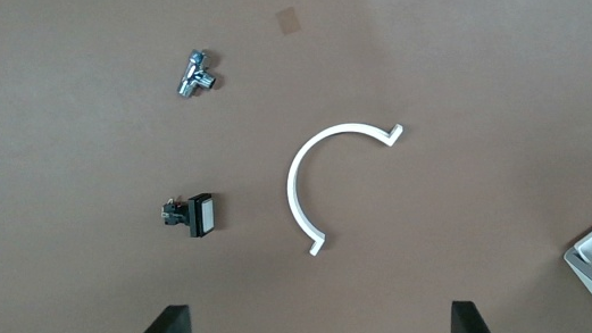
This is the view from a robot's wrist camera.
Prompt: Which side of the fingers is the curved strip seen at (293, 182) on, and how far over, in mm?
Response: 64 millimetres to the left

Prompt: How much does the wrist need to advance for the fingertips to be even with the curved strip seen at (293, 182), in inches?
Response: 15.6 inches

